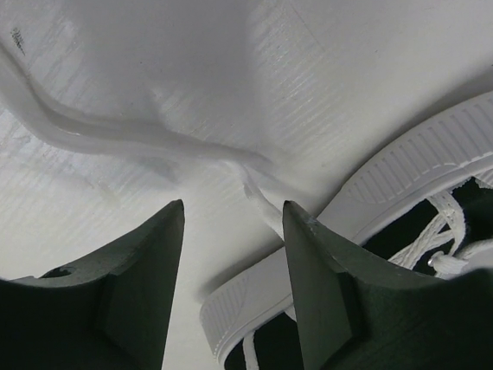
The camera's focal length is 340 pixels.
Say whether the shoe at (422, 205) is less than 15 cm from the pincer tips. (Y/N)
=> Y.
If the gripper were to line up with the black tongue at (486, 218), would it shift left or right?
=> Right for the black tongue at (486, 218).
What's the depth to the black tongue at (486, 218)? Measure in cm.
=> The depth is 15.8 cm.
